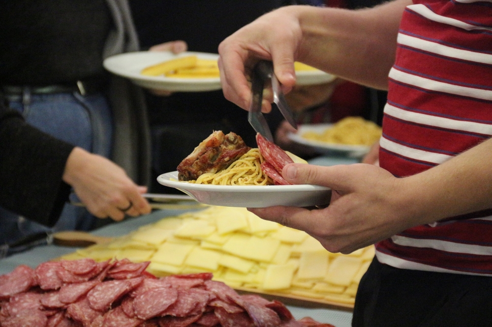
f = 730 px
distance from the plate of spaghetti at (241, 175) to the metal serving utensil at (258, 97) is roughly fourteen centimetres
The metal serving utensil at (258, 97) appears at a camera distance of one hundred ten centimetres.
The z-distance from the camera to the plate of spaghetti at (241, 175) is one hundred three centimetres.
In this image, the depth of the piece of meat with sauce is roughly one hundred five centimetres.
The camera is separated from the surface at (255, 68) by one hundred seventeen centimetres.
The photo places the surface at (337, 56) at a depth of one hundred twenty-nine centimetres.
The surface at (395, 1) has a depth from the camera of one hundred twenty-six centimetres.
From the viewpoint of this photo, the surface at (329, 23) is one hundred twenty-six centimetres away.
